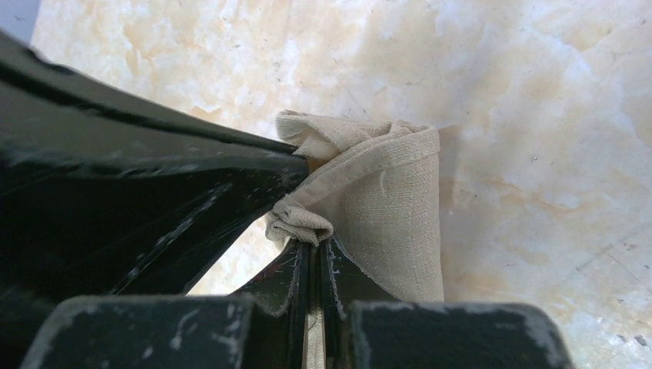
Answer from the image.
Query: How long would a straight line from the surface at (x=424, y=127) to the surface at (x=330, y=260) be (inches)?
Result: Roughly 2.9 in.
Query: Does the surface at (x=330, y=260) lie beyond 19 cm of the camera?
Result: No.
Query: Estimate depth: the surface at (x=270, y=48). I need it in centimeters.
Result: Roughly 19.9 cm.
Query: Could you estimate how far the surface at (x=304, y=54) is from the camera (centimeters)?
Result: Roughly 18.6 cm.
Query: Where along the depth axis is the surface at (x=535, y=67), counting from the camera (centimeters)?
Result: Roughly 13.0 cm.
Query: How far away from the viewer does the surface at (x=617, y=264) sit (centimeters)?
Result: Roughly 11.6 cm.
